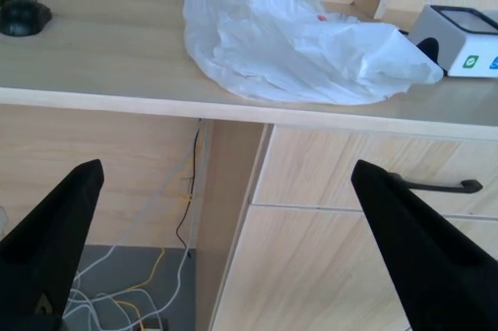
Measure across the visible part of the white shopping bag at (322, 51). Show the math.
True size: about 26.1 cm
Edges: (184, 44), (428, 58)
Size in pixels = sqrt((428 - 184)^2 + (58 - 44)^2) = 244 px
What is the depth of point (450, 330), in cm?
7.7
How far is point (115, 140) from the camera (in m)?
0.885
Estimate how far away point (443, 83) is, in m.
0.417
